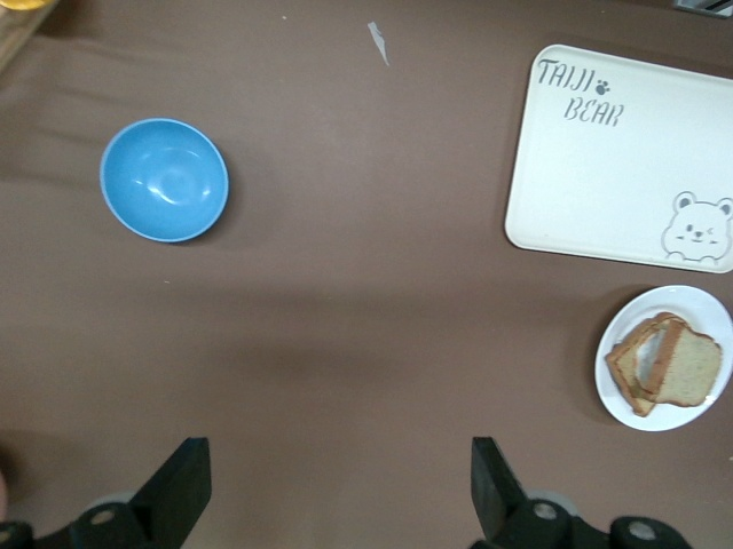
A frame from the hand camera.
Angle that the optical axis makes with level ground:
79°
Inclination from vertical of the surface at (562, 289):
90°
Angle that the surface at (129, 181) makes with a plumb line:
50°
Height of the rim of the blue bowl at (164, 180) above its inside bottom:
3.7 cm
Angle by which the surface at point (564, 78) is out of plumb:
89°
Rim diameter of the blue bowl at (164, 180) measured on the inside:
12.6 cm
